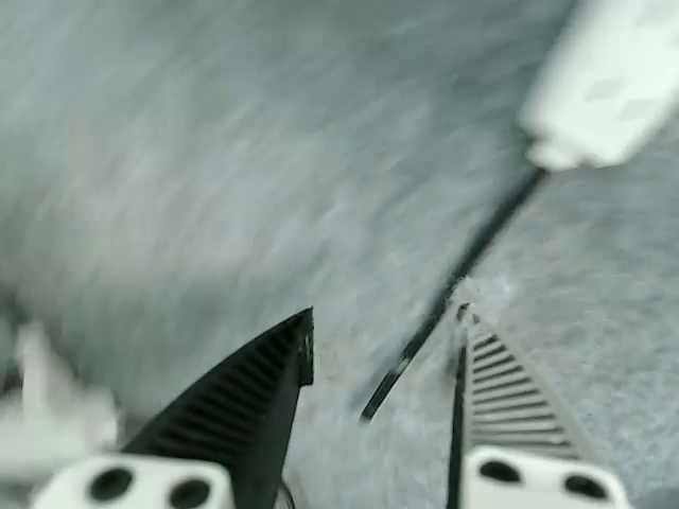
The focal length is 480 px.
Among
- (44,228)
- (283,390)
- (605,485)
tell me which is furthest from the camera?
(44,228)

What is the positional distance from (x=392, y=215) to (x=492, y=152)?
0.132 feet

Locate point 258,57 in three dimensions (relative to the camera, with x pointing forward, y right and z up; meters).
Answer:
(0.155, -0.026, 0.064)

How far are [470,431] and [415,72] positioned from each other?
0.114 metres

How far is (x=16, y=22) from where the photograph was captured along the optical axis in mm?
154

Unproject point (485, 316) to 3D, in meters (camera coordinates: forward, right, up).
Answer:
(0.189, 0.057, -0.024)

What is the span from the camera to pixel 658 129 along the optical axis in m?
0.157

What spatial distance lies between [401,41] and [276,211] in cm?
7.1

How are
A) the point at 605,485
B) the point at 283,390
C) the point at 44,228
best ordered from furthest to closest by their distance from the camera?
1. the point at 44,228
2. the point at 283,390
3. the point at 605,485

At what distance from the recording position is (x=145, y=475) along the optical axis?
0.072m

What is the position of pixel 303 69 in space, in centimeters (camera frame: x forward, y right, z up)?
(15.5, -1.2, 6.0)

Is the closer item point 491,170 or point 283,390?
point 283,390

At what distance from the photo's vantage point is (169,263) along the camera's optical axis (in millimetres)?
185

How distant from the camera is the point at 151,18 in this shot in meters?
0.152

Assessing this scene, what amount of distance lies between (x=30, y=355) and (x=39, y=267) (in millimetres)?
35

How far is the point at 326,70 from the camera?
0.155m

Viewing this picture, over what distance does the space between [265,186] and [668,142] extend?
0.448 ft

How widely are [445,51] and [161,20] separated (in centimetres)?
9.0

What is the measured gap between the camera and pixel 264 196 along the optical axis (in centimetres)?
17.3

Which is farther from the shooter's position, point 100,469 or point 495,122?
point 495,122

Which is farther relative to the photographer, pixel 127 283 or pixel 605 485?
pixel 127 283

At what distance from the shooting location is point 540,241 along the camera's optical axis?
175 millimetres

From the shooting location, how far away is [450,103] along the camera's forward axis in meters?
0.157
